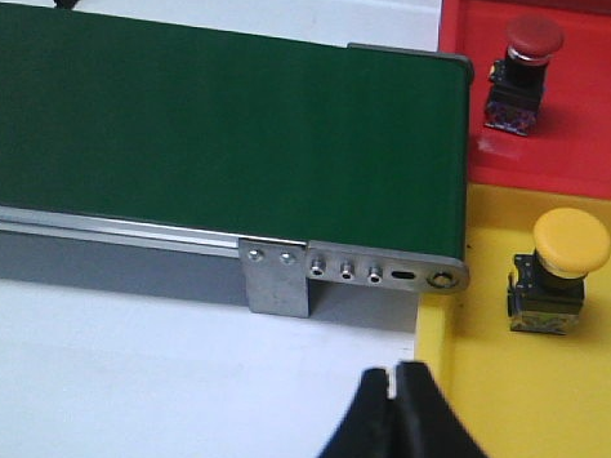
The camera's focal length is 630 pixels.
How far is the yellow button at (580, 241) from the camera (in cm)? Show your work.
Actual span ≈ 3.6 cm
Endpoints: (535, 241), (610, 241)
Apparent span = 610 - 535 = 75 px
Distance = focal length * actual span / apparent span = 630 * 3.6 / 75 = 30.2 cm
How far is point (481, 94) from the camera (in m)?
0.479
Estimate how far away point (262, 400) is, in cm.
33.0
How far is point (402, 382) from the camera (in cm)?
10.4
